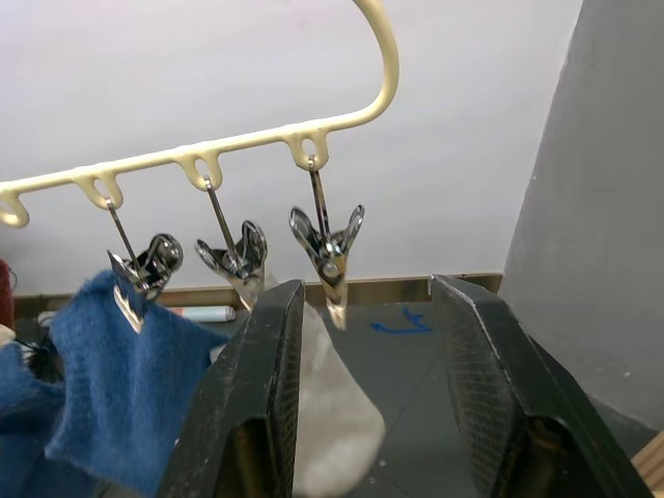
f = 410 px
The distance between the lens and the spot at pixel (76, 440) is 149 mm.
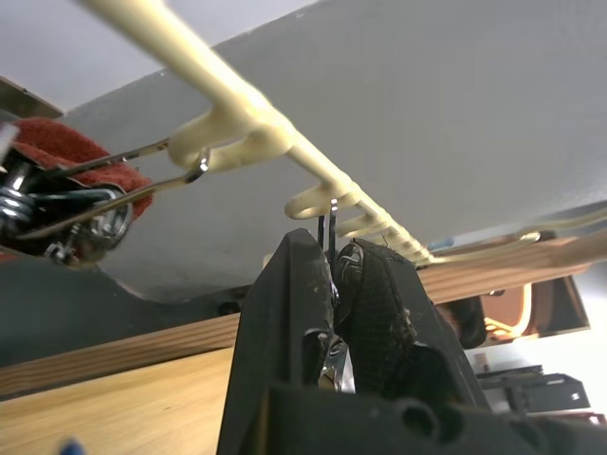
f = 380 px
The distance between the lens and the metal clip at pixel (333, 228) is 108 mm.
